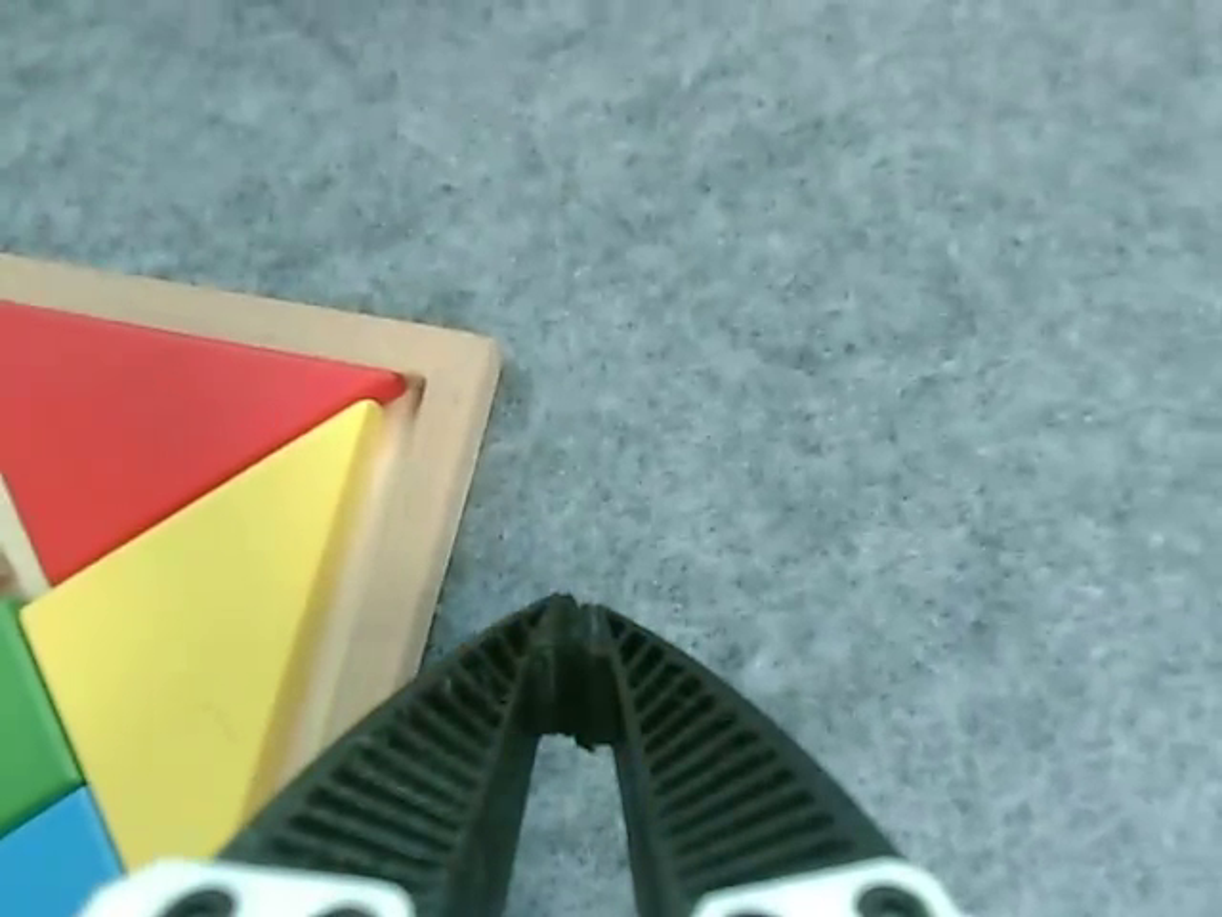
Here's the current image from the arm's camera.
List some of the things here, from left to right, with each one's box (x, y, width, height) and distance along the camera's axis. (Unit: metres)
1. red triangle block: [0, 302, 405, 283], 0.151 m
2. blue block: [0, 787, 122, 130], 0.130 m
3. green block: [0, 600, 82, 237], 0.135 m
4. wooden puzzle tray: [0, 254, 498, 543], 0.140 m
5. yellow triangle block: [21, 401, 361, 468], 0.139 m

